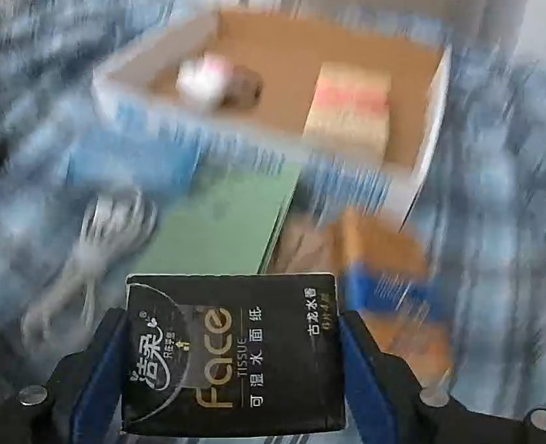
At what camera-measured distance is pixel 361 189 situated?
9.02 inches

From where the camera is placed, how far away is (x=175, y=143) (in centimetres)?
24.8

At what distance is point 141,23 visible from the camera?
39.2cm

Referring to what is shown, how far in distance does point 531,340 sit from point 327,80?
233 mm

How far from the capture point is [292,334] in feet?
0.36

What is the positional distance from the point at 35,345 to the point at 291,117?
0.24m

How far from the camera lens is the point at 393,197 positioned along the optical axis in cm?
22.2

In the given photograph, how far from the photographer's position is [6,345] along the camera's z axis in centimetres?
17.3

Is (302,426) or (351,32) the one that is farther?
(351,32)

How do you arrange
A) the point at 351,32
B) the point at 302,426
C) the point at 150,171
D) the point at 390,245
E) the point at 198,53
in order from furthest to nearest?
1. the point at 198,53
2. the point at 351,32
3. the point at 150,171
4. the point at 390,245
5. the point at 302,426

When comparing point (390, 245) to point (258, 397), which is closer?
point (258, 397)

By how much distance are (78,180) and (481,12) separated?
5.733 feet

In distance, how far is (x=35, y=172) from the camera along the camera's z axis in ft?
0.88

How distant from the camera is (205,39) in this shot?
37.9 centimetres

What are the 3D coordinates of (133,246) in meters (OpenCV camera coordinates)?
(-0.081, 0.015, 0.224)

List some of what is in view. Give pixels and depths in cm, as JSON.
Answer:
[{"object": "table", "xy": [524, 234], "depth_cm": 23.3}, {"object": "gold-and-blue packet", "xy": [387, 280], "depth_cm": 18.1}, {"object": "flat green snap pouch", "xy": [222, 222], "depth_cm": 21.3}]

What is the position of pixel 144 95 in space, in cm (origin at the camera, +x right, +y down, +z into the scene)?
(-10.9, -10.9, 32.1)

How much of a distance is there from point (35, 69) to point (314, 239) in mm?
337
